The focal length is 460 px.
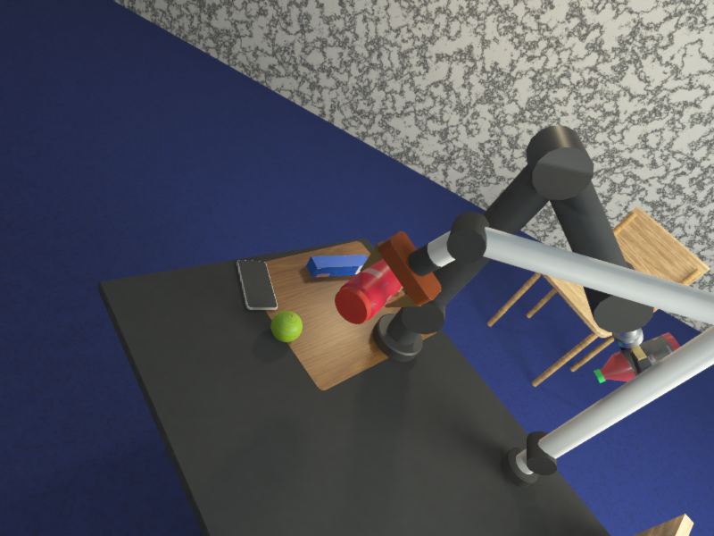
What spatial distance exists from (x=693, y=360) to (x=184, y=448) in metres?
0.867

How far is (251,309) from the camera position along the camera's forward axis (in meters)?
1.052

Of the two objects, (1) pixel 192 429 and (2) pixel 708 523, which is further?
(2) pixel 708 523

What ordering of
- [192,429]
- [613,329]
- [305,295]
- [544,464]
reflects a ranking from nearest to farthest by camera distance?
[192,429]
[613,329]
[544,464]
[305,295]

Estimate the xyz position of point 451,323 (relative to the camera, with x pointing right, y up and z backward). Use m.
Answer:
(0.489, -0.290, -2.366)

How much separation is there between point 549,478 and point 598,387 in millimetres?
1703

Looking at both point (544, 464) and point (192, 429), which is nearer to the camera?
point (192, 429)

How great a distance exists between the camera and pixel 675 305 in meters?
0.699

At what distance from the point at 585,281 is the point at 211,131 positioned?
2.442 m

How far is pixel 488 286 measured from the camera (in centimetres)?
278.1

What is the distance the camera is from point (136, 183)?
6.889ft

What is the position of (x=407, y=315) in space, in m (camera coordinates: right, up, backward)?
(0.117, -0.111, -1.054)

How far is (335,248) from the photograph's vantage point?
1351 millimetres

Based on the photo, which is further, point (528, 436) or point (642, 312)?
point (528, 436)

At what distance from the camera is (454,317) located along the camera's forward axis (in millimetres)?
2416

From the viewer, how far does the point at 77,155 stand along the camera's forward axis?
6.759ft

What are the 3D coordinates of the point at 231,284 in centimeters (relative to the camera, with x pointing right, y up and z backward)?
(-29.9, -3.9, -108.5)

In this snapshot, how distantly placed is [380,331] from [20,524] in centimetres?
98.9

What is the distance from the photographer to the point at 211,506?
0.737m

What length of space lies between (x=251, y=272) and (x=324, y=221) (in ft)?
4.684

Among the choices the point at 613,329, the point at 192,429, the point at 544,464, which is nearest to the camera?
the point at 192,429

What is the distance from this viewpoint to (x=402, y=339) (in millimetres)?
1123

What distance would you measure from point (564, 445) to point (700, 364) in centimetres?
31.1
